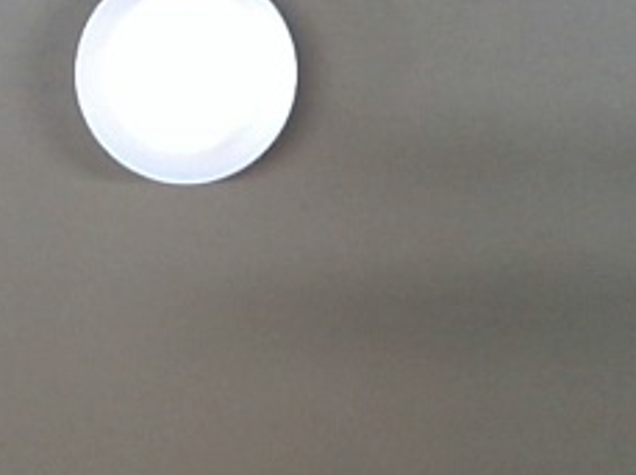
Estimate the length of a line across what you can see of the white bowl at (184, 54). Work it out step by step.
Real size ~ 12.2 cm
Edge pixels: (76, 72), (295, 72)
Apparent size = 295 - 76 = 219 px
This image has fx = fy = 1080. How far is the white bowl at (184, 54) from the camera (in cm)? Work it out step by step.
Depth = focal length * real size / apparent size = 1080 * 12.2 / 219 = 60.2 cm
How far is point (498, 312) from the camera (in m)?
0.647
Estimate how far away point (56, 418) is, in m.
0.660
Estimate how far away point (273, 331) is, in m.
0.651
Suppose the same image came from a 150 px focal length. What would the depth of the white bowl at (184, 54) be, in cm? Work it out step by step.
Depth = focal length * real size / apparent size = 150 * 12.2 / 219 = 8.4 cm
